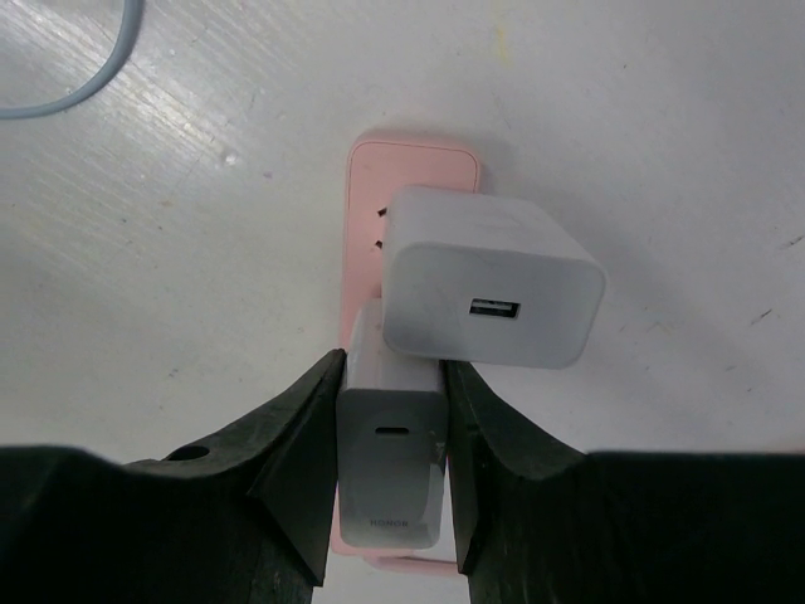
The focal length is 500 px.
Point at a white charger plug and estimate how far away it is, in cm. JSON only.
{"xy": [487, 283], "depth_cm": 12.0}
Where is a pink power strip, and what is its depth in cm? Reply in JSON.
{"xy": [386, 162], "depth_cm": 16.0}
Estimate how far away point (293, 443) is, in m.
0.086
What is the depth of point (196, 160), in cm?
18.2
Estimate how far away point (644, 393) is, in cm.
24.5
